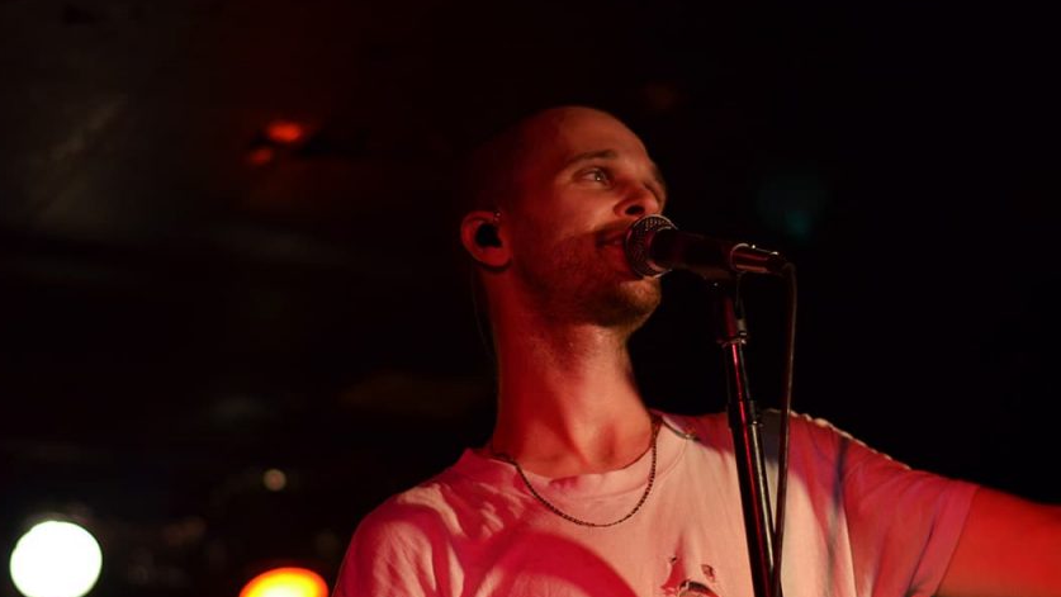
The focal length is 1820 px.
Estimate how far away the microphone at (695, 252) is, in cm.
225.2
